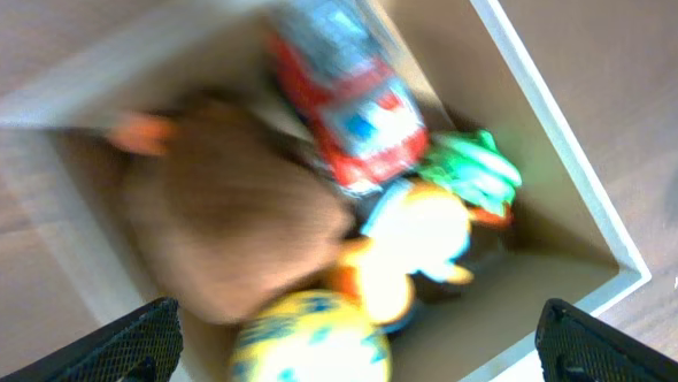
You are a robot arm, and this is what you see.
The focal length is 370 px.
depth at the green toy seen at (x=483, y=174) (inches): 8
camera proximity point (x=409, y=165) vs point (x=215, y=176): point (x=215, y=176)
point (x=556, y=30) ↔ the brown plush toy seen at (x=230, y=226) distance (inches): 10
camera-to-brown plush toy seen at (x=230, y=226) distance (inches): 7
